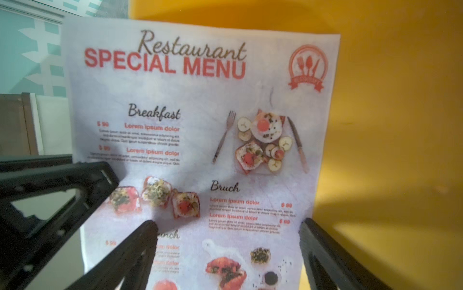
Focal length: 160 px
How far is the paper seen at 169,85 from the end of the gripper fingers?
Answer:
3.4 in.
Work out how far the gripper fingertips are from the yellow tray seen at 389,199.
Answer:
3.2 in.
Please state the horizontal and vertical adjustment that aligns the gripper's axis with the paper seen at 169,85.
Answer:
1.3 in to the left; 2.9 in up.
